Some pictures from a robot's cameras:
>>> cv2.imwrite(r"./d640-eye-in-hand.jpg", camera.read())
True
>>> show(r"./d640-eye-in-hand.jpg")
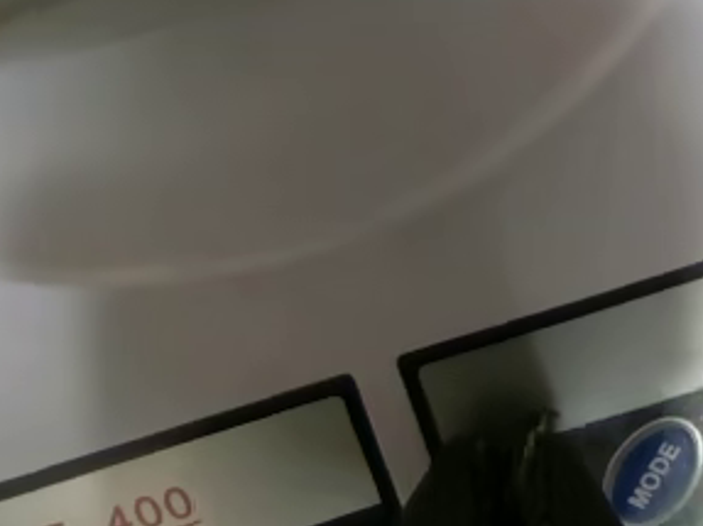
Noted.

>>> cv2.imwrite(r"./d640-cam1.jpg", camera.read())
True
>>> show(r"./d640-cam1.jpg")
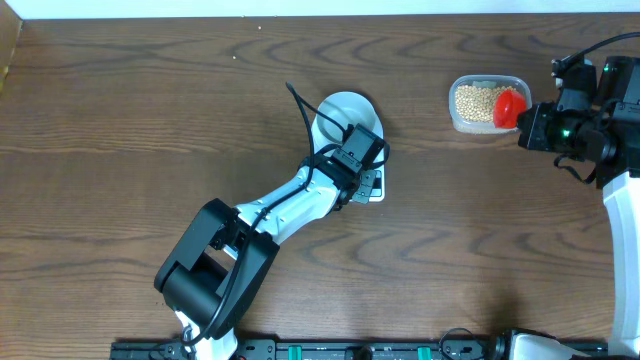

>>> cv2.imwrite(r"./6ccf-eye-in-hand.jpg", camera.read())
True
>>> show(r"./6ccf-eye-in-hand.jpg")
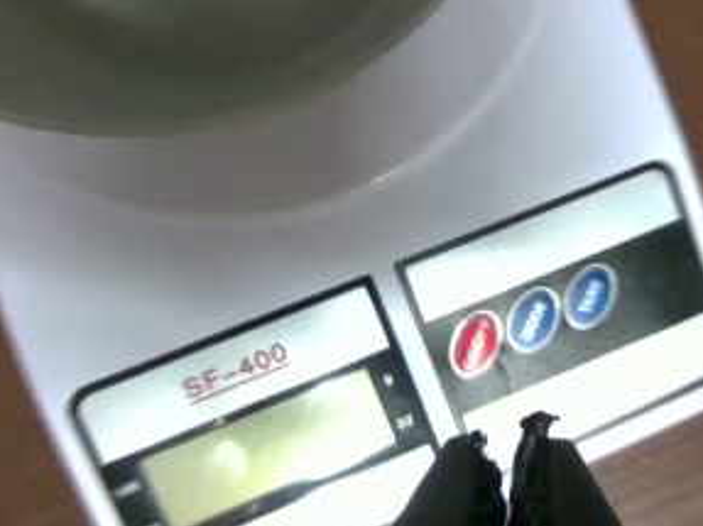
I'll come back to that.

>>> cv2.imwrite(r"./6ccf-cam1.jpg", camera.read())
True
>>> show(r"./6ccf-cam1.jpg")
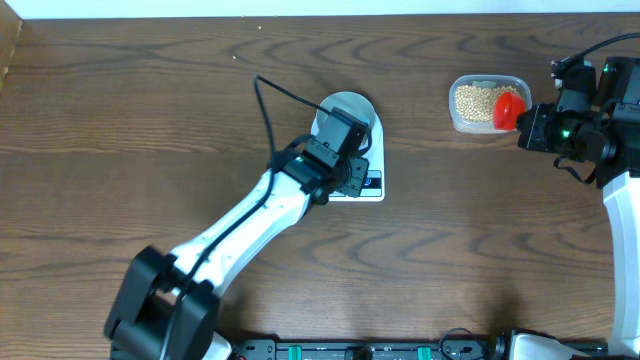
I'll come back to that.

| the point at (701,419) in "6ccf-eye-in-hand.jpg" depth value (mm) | 197 |
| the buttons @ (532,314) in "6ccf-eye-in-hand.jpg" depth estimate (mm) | 180 |
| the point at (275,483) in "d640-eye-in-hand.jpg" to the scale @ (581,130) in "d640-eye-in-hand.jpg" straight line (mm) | 55 |
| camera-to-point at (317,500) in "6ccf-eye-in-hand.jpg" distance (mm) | 185 |
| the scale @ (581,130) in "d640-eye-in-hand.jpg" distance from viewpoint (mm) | 86 |
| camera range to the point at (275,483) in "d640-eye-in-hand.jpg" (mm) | 100 |
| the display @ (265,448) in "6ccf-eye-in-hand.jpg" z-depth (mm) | 184 |
